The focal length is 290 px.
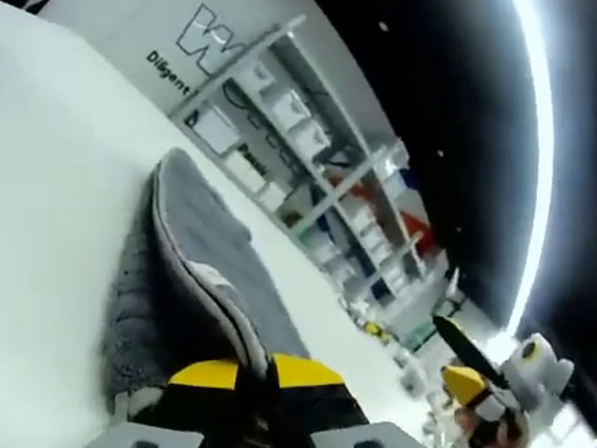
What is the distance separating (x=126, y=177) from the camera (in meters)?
0.246

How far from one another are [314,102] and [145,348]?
10.308ft

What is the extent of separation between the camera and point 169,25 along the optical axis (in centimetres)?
208.0

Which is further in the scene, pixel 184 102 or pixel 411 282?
pixel 411 282

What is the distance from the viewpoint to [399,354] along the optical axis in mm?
1434

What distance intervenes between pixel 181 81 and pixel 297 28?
53.79 inches

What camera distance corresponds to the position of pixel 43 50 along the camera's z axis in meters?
0.247

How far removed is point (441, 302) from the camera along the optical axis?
1.949m

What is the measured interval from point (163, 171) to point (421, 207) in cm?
514.6

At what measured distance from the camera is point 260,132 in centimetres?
300.9

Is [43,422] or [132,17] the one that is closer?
[43,422]

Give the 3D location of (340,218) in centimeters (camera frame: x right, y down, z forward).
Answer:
(59.0, -7.7, 406.5)

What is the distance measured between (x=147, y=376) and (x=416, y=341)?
233.5 cm

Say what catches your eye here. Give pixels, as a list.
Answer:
- white label [212, 277]

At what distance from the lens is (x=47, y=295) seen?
81mm

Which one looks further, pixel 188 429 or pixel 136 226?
pixel 136 226

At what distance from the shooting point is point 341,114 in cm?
261.5

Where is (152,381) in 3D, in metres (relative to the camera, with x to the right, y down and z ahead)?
(-0.055, 0.063, 0.091)
